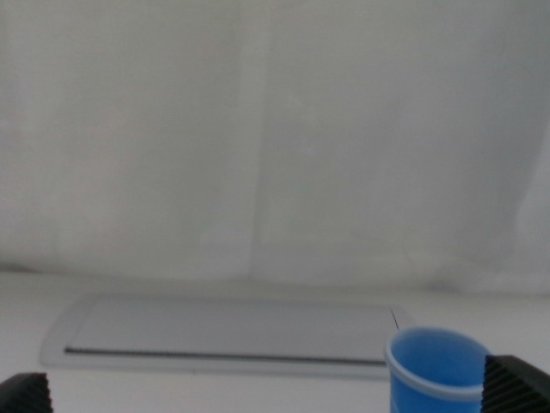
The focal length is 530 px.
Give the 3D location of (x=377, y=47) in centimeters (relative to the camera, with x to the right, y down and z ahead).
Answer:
(9.7, -14.9, 50.1)

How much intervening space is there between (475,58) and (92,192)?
410 millimetres

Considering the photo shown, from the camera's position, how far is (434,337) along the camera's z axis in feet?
1.212

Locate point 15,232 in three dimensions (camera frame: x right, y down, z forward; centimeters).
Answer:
(-28.4, 2.8, 58.9)

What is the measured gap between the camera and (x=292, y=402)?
417 mm

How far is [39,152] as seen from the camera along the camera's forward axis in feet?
1.800

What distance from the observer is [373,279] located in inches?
23.68

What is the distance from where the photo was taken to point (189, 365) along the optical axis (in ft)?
1.476

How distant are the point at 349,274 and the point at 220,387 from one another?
0.727 feet

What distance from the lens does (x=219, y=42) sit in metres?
0.497

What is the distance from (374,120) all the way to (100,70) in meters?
0.269

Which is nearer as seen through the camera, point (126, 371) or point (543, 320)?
point (126, 371)

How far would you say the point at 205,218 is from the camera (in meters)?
0.571

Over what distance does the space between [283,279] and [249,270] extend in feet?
0.131

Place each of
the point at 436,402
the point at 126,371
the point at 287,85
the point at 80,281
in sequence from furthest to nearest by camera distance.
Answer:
the point at 80,281 > the point at 287,85 > the point at 126,371 > the point at 436,402

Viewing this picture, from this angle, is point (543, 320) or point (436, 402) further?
point (543, 320)

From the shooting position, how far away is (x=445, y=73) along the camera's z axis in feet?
1.702
